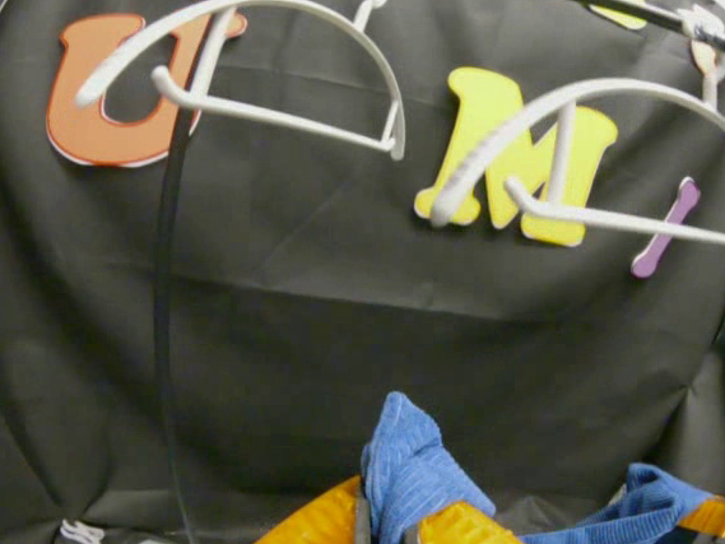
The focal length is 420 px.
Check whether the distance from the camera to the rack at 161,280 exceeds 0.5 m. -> no
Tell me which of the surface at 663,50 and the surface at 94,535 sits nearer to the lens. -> the surface at 663,50
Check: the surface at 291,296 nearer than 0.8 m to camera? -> yes
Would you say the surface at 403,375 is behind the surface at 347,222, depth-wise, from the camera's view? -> yes
